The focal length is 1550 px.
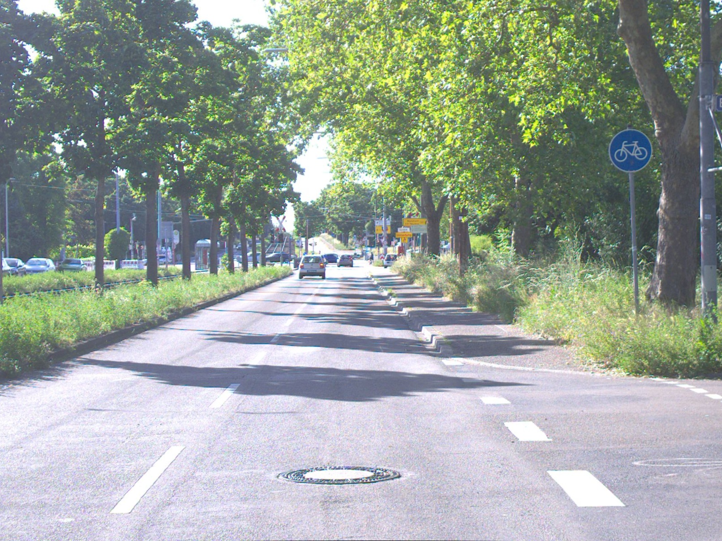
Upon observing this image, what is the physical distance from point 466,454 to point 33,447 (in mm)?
3288

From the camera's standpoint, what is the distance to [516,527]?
8.33 metres

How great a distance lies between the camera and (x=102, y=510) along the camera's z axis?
895 centimetres

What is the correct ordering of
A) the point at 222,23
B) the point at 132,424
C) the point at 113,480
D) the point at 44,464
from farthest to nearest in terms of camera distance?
the point at 222,23 > the point at 132,424 > the point at 44,464 > the point at 113,480

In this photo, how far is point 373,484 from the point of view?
9833 mm

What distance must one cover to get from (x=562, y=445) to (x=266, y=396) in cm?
494

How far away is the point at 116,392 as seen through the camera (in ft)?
53.5

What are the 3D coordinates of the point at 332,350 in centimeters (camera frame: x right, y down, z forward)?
(-43, 123, 2378)

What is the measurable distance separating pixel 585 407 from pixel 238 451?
4182 millimetres

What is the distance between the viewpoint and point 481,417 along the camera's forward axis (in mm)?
13744

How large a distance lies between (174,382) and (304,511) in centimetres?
931

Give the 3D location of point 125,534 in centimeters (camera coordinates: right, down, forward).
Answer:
(-124, 139, 817)

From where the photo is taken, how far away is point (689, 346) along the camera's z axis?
1800 cm

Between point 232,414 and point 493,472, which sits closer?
point 493,472

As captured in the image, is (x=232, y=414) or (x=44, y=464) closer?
(x=44, y=464)

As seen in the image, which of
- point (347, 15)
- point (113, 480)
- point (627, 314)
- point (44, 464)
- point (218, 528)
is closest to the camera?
point (218, 528)

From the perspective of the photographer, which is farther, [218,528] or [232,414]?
[232,414]

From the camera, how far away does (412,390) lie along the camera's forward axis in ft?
54.5

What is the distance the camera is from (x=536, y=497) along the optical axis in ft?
30.1

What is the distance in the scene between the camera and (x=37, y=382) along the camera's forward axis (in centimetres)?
1790

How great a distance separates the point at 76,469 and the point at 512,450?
3.16m

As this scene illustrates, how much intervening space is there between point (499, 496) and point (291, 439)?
3205mm

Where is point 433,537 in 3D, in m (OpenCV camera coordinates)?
(0.38, 1.37, 7.96)
